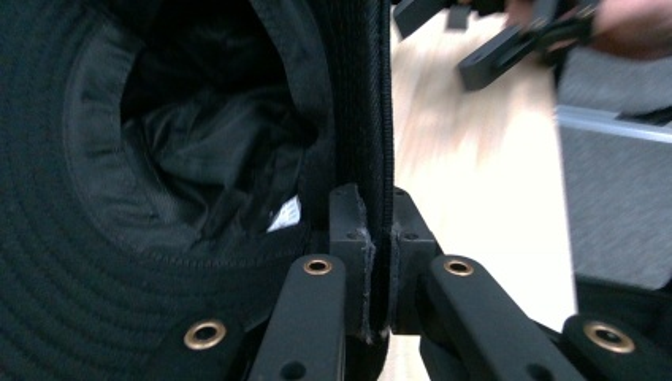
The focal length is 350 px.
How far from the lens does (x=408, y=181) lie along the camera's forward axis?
0.227 meters

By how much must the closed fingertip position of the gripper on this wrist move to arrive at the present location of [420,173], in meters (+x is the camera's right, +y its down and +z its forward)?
(0.047, -0.019, 0.117)

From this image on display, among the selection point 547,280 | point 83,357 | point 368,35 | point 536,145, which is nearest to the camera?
point 368,35

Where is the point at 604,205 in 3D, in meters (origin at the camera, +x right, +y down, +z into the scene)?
(0.764, 0.042, 0.971)

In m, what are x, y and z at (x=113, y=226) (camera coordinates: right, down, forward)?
(-0.122, 0.019, 0.187)

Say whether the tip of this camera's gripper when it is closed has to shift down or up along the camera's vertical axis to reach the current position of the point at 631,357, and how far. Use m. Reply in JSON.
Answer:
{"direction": "down", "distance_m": 0.016}

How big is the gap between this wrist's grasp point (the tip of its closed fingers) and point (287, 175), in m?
0.105

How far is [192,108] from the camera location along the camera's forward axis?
8.97 inches

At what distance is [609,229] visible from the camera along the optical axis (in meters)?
0.925

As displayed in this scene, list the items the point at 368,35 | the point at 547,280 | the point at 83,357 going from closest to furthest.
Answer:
1. the point at 368,35
2. the point at 83,357
3. the point at 547,280

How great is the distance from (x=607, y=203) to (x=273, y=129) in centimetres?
111.3

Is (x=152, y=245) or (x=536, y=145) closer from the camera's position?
(x=152, y=245)

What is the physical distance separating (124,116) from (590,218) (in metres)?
1.122

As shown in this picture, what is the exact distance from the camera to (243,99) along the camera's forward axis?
0.229 meters

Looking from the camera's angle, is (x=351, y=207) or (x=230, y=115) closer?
(x=351, y=207)

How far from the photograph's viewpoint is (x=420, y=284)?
7.7cm

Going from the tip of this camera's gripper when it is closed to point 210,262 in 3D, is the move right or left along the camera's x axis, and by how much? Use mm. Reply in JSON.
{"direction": "left", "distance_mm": 75}

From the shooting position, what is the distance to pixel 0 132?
0.185 m

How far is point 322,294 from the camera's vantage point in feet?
0.207

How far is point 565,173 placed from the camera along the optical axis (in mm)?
1046

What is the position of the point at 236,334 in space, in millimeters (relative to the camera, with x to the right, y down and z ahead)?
(-16, 23, 55)

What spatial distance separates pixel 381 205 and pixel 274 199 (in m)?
0.125

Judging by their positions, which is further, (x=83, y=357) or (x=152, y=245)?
(x=152, y=245)

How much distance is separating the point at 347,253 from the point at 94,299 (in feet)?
0.488

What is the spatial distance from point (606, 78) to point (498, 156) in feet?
4.893

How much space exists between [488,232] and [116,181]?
0.719ft

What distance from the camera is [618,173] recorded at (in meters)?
1.038
